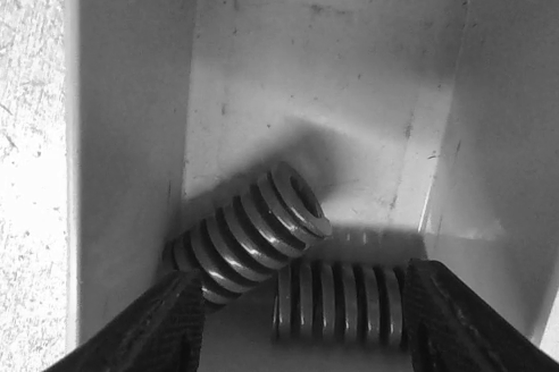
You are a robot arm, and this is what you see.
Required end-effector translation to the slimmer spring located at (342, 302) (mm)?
right by 16; down by 46; forward by 38
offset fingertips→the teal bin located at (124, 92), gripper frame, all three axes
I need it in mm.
left by 41; up by 34; forward by 27
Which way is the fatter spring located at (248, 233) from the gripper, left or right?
left
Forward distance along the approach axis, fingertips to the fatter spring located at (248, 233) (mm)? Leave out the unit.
38
